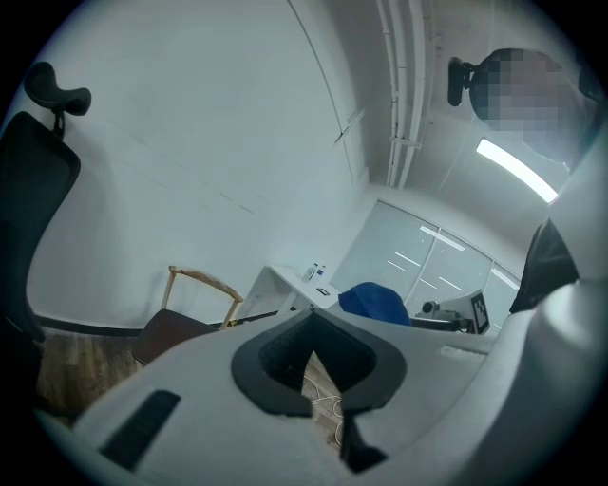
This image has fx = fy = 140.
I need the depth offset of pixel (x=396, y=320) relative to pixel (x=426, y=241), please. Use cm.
Close to -167.4 cm.
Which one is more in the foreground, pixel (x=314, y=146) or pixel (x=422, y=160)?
Pixel (x=314, y=146) is closer.
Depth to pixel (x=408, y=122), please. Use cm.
Its depth is about 110.7 cm.
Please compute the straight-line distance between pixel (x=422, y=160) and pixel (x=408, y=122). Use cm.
Straight line: 105.3 cm.
